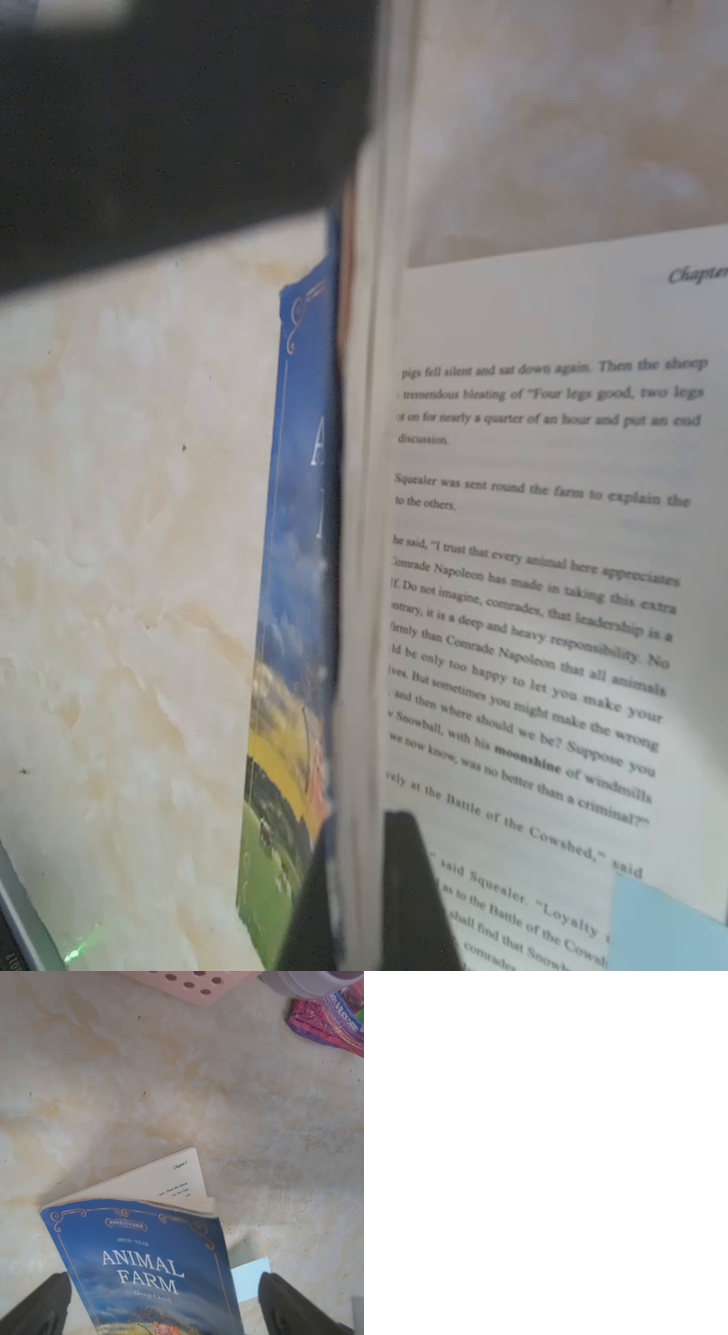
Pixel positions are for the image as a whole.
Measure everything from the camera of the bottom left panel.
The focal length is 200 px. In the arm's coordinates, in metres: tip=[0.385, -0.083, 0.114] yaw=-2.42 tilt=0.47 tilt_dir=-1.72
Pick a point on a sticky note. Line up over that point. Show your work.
Sticky note: pixel (250, 1277)
Spot straight below the gripper: (114, 1196)
Error right in the picture ~ 0.170 m
Error up in the picture ~ -0.126 m
Picture right, in the arm's axes = (cos(yaw), sin(yaw)) = (cos(-2.42), sin(-2.42)) = (-0.751, -0.661)
Picture up, in the arm's axes = (-sin(yaw), cos(yaw)) = (0.661, -0.751)
Move = error right * picture right + error up * picture up = 0.170 * (-0.751, -0.661) + (-0.126) * (0.661, -0.751) = (-0.211, -0.018) m
Goal = tip + move = (0.385, -0.083) + (-0.211, -0.018) = (0.174, -0.101) m
Distance to move = sqrt((-0.211)**2 + (-0.018)**2) = 0.212 m
Lined up to begin with (within 0.02 m)? 0.212 >= 0.02, so no
